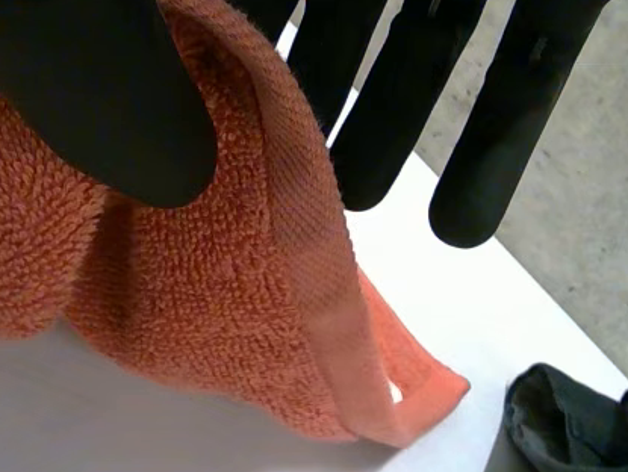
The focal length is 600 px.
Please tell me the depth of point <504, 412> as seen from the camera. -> That's 29.3 cm.
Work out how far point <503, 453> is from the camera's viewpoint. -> It's 26.7 cm away.
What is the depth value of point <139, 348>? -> Its depth is about 14.7 cm.
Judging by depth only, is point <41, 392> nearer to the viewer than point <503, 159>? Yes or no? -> No.
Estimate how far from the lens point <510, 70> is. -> About 12.0 cm from the camera.
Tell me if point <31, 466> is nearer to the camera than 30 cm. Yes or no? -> Yes.
